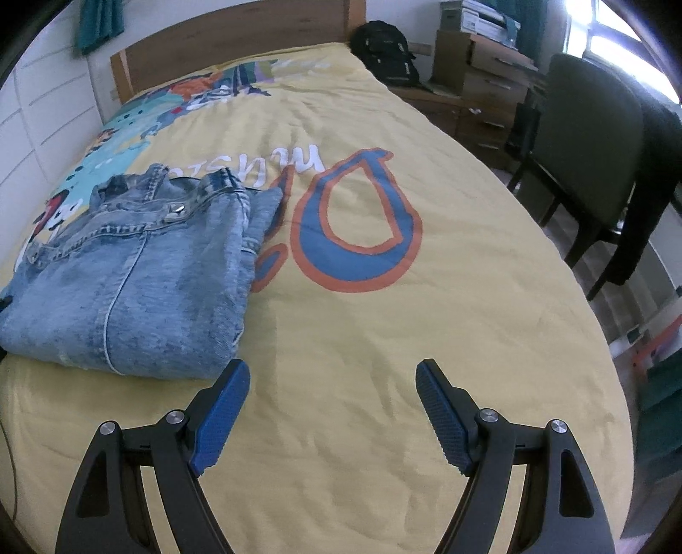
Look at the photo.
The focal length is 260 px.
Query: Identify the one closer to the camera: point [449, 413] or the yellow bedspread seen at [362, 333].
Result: point [449, 413]
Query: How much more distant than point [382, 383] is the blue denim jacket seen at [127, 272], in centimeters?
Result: approx. 3.2 cm
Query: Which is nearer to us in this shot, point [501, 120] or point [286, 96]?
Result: point [286, 96]
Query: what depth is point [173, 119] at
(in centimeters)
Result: approx. 59.6 cm
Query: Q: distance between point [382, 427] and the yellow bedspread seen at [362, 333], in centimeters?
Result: approx. 6.8 cm
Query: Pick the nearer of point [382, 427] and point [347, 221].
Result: point [382, 427]
